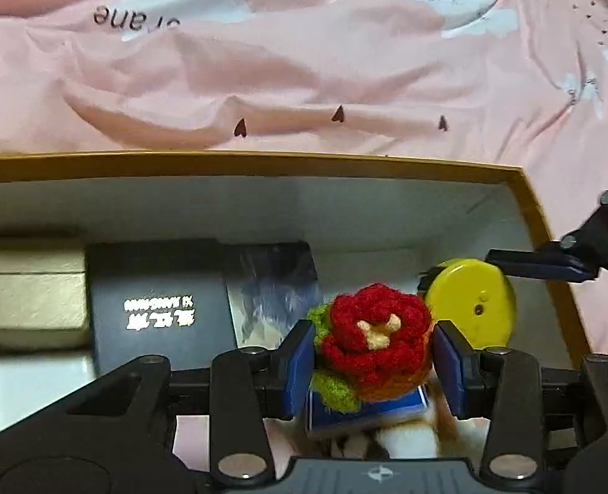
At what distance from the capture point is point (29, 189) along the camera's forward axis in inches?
6.45

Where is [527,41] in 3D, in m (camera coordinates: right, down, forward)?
(0.316, -0.300, 0.567)

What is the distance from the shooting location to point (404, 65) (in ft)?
1.293

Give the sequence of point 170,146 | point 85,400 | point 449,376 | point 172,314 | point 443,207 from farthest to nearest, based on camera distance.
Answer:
point 170,146
point 443,207
point 172,314
point 449,376
point 85,400

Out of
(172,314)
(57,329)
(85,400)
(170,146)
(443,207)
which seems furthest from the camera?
(170,146)

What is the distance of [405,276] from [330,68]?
0.176 meters

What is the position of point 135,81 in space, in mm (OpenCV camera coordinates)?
(-127, -117, 307)

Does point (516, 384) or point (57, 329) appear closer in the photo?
point (516, 384)

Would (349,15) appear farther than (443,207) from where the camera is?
Yes

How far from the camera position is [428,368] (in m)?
0.137

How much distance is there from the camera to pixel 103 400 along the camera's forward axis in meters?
0.085

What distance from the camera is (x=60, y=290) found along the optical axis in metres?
0.183

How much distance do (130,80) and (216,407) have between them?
291mm

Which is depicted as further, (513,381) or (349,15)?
(349,15)

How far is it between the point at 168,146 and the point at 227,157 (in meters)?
0.146

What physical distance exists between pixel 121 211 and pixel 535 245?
21.4cm

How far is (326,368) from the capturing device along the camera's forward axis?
140 mm

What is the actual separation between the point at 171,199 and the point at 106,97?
0.145 meters

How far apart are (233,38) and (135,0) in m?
0.109

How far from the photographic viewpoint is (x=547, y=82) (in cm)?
52.2

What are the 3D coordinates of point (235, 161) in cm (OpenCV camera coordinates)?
(-2.8, -3.4, 18.3)

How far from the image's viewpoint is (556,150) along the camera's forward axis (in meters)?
0.384

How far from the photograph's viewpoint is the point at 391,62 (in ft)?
1.275
